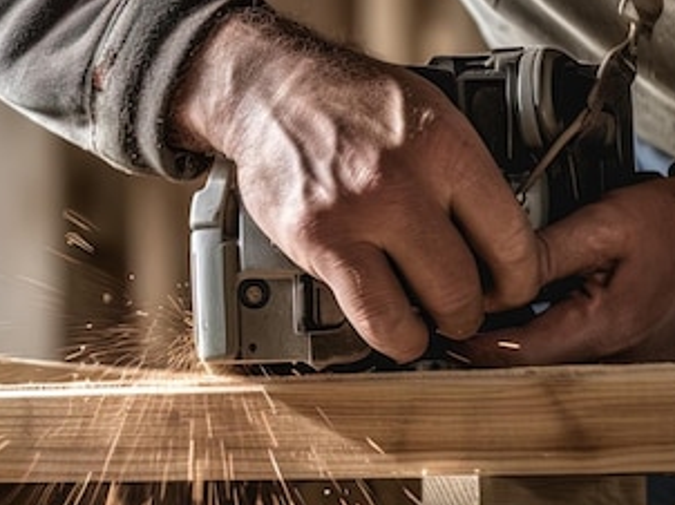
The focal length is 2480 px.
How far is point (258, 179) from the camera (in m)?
1.212
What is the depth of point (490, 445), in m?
1.118
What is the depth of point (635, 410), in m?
1.104
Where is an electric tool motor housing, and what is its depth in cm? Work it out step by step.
Location: (307, 307)
Endpoints: (195, 329), (629, 97)
Apparent size = sqrt((629 - 195)^2 + (329 - 97)^2) = 492 px
Physical size ≈ 24.1 cm
Distance from the camera = focal length * physical size / apparent size = 2480 * 24.1 / 492 = 121.5 cm
